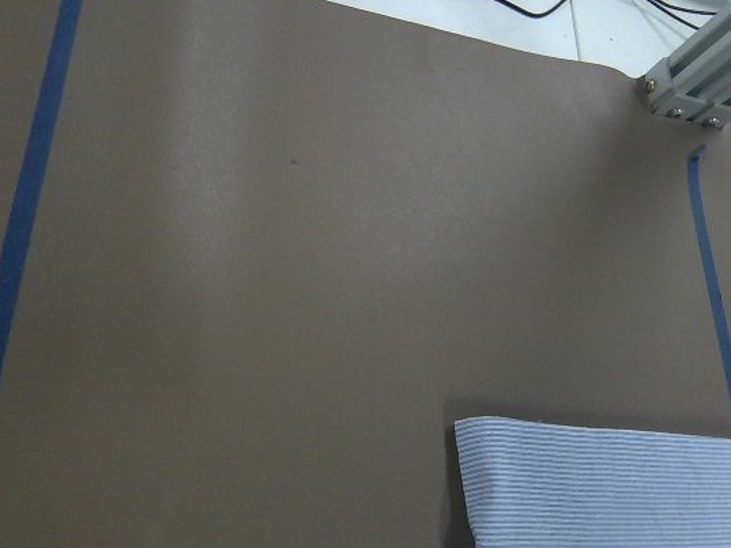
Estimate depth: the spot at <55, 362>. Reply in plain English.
The spot at <55, 362> sits about 27.0 cm away.
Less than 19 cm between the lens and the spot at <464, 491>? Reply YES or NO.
NO
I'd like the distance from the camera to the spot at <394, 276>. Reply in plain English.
It's about 33.4 cm away.
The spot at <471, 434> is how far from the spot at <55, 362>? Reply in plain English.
Somewhere around 19.2 cm.
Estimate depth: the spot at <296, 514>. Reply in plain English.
It's about 27.7 cm away.
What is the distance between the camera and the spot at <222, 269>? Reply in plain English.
Roughly 30.6 cm from the viewpoint.
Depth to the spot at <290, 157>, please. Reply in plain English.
34.1 cm, roughly.
